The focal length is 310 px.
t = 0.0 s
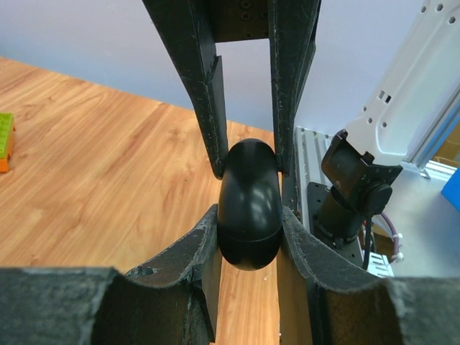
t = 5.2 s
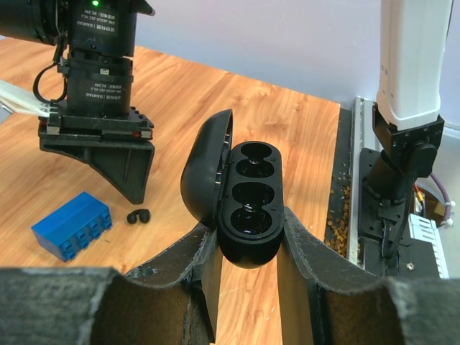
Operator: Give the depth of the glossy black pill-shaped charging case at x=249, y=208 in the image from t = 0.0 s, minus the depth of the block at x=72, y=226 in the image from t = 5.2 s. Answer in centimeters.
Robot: -21.1 centimetres
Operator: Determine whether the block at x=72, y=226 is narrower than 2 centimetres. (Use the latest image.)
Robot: no
